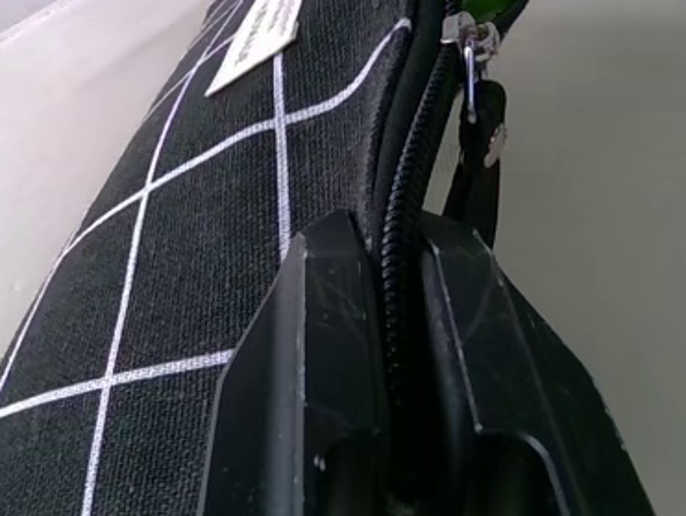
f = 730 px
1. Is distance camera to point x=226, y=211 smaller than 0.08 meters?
No.
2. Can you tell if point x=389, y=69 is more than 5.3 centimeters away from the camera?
Yes.
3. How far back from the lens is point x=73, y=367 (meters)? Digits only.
0.141
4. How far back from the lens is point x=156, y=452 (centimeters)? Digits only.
11.6
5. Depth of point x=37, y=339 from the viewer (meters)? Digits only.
0.157
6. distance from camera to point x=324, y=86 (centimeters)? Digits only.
12.8
